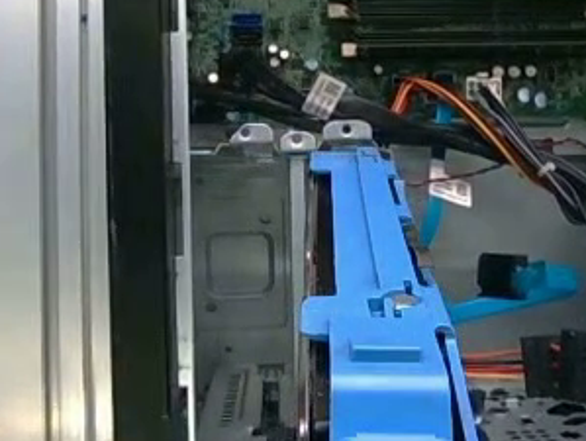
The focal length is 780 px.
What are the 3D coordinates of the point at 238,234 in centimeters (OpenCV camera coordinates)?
(-3.0, 0.7, 42.9)

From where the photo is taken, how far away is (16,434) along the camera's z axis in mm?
440

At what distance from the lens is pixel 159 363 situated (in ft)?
0.860

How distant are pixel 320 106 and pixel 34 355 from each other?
8.57 inches

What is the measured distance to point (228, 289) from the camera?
43.0 cm

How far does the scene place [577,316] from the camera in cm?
42.6

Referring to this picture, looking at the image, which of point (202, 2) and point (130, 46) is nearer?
point (130, 46)

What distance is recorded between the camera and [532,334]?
426 millimetres

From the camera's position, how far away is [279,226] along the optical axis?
1.411 feet

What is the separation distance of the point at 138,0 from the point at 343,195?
112 millimetres

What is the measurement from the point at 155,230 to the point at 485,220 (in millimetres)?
230

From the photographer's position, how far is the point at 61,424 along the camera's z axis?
0.440 meters

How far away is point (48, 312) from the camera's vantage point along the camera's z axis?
1.443 feet

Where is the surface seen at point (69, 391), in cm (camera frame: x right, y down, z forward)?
(-12.2, 9.3, 43.8)

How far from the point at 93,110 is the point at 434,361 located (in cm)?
35.3

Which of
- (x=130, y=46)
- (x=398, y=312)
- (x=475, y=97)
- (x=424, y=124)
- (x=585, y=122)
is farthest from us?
(x=585, y=122)

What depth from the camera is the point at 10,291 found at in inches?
17.14

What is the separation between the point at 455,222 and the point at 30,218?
23.5 cm

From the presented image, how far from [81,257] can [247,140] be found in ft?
0.648

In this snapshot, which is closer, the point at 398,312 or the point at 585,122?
the point at 398,312

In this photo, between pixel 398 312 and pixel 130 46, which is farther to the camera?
pixel 130 46

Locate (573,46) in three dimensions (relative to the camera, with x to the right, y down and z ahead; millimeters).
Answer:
(149, -93, 403)

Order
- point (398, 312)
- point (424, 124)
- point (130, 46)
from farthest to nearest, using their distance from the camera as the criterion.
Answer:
point (424, 124), point (130, 46), point (398, 312)
